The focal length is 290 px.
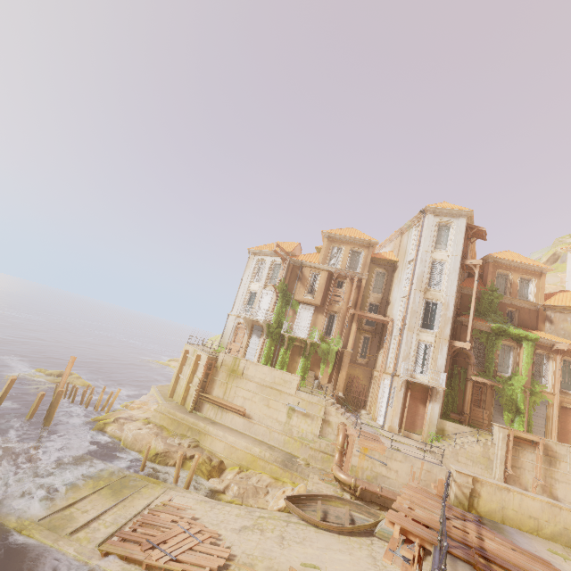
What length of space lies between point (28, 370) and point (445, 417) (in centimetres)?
4811

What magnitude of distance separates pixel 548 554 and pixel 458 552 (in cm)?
409

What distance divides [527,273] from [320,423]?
26.2 m

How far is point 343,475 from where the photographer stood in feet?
57.4

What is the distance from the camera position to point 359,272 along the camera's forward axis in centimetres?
3066

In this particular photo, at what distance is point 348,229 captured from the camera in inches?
1318

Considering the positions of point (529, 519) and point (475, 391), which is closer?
point (529, 519)

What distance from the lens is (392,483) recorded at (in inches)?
688

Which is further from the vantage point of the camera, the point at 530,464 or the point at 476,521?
the point at 530,464

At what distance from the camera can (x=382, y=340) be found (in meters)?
30.0

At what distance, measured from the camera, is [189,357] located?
30.0m

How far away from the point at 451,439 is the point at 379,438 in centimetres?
656

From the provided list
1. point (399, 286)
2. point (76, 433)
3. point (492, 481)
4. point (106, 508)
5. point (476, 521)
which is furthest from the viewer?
point (399, 286)

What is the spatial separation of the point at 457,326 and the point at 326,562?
71.6 feet

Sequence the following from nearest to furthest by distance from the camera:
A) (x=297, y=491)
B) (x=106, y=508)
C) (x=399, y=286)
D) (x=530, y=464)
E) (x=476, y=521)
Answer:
(x=476, y=521) < (x=106, y=508) < (x=297, y=491) < (x=530, y=464) < (x=399, y=286)

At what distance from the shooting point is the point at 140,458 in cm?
2117

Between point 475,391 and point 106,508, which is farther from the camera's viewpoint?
point 475,391

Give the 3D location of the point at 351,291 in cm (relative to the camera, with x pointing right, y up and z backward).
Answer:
(718, -63, -3086)

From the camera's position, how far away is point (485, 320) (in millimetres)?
27125

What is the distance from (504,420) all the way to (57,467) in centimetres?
3360

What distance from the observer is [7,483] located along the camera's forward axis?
1502 centimetres

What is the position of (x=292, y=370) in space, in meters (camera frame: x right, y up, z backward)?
(0.69, -8.84, -29.62)

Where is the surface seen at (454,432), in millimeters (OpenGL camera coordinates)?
(13195, -11454, -22281)
